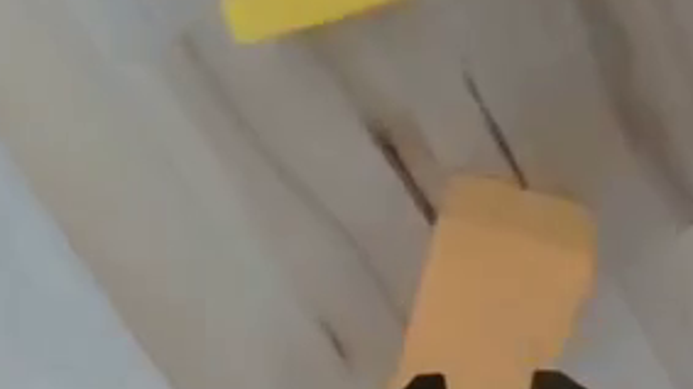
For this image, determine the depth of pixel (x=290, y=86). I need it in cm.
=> 17.4 centimetres.
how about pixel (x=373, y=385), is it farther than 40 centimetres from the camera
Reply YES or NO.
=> NO.
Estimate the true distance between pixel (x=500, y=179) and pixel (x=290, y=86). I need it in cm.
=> 4.9 centimetres.
